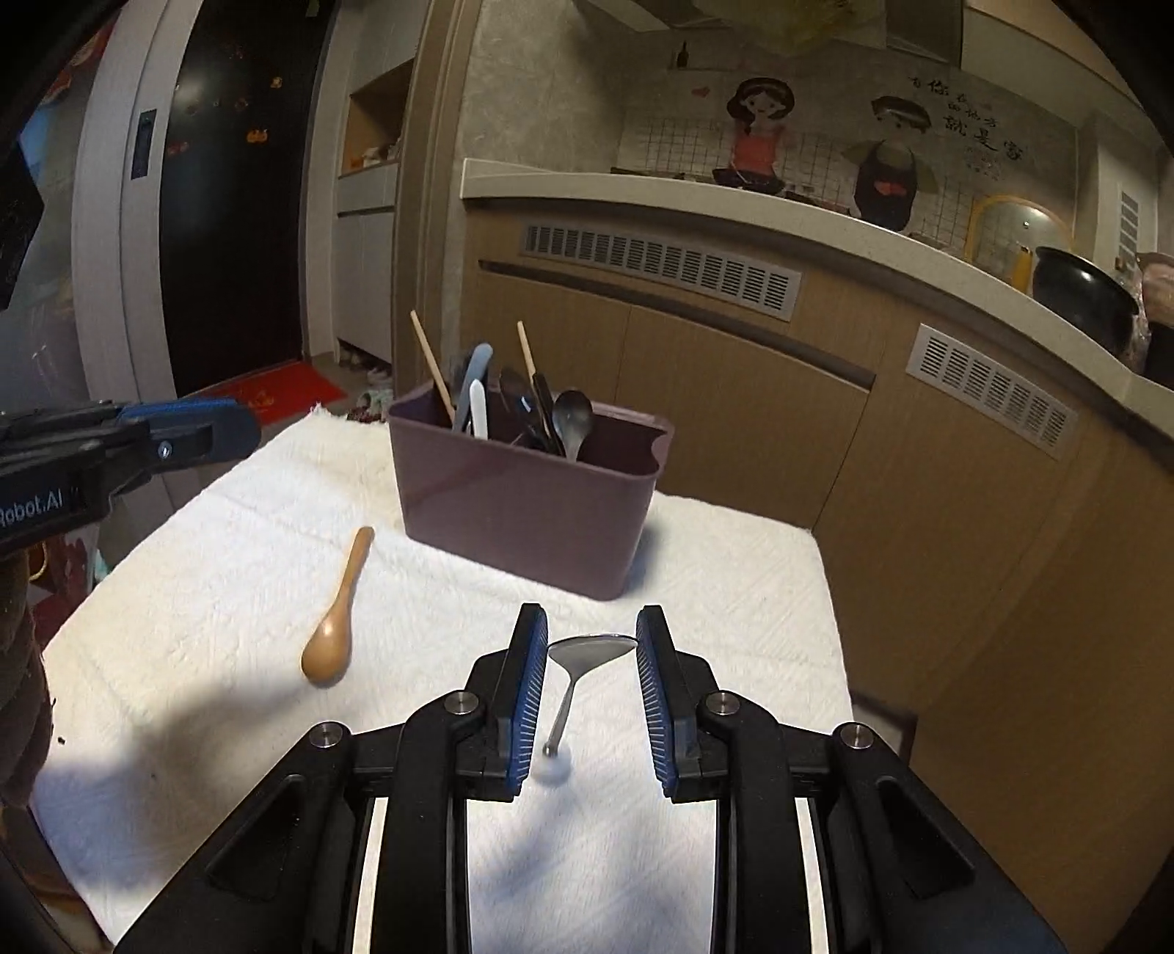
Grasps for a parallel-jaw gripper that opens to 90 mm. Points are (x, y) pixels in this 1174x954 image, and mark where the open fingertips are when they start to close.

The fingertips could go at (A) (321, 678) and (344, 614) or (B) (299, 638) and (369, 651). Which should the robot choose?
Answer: B

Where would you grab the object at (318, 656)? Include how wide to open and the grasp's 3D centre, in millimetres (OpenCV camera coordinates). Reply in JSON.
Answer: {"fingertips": [[313, 618], [369, 628]], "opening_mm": 42, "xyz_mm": [-162, 82, 254]}

